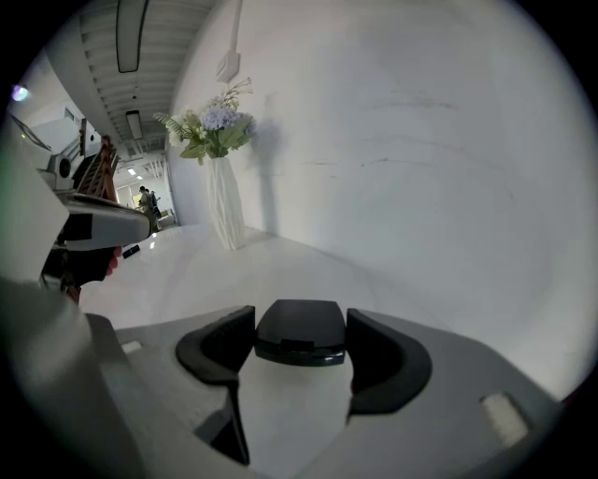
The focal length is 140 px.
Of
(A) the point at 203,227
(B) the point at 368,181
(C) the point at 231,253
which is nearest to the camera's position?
(B) the point at 368,181

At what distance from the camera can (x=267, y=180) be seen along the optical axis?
13.34 inches

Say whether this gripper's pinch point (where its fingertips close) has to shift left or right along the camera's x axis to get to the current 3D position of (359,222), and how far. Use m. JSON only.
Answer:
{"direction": "right", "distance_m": 0.104}

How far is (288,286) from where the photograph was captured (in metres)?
0.208

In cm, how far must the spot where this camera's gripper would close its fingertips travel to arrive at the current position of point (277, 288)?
10.5

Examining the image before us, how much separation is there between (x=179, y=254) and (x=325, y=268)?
14.95 inches

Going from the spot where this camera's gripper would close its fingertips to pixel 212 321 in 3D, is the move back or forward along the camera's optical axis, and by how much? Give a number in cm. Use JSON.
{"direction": "back", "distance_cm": 3.5}

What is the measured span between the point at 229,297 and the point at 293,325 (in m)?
0.133

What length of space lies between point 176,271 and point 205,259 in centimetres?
7.1

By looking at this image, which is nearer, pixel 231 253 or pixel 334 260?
pixel 334 260

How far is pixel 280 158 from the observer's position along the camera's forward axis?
0.947ft

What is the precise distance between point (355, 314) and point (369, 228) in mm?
162

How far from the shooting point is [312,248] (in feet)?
1.031

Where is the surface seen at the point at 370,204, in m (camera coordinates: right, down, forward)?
(0.108, -0.055, 0.206)

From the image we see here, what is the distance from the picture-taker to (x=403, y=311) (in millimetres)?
148

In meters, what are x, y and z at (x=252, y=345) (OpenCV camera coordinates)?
(-0.041, 0.088, 0.097)

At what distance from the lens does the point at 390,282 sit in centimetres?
22.0

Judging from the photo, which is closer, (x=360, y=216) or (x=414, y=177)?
(x=414, y=177)

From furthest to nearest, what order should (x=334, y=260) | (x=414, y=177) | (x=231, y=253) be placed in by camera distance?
1. (x=231, y=253)
2. (x=334, y=260)
3. (x=414, y=177)

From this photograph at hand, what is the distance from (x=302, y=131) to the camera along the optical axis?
0.766 feet

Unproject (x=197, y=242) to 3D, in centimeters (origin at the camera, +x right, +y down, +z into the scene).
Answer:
(-32.1, 1.2, 37.4)

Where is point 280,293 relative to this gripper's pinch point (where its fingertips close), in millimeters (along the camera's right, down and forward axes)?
(-24, 26, 90)

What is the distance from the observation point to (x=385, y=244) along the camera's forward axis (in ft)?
0.688

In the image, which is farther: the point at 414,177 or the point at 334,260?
the point at 334,260

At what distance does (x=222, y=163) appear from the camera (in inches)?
9.69

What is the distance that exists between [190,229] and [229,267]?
0.423 meters

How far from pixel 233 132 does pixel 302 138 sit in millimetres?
135
